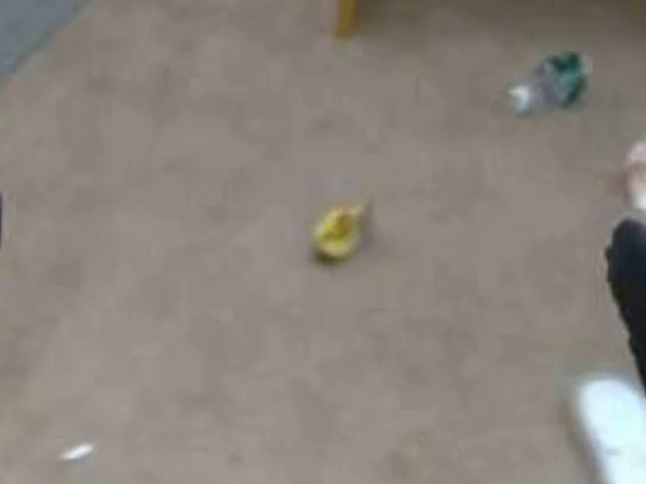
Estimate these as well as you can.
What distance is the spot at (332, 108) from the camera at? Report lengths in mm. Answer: The camera is 1311 mm from the spot at (332, 108).
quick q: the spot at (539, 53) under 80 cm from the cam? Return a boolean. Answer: false
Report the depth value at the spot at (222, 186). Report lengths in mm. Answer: It's 1098 mm away.
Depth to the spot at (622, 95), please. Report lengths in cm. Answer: Looks like 141.2 cm.
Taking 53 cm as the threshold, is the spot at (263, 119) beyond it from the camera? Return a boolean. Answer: true
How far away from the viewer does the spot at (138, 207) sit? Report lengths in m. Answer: It's 1.041 m away.
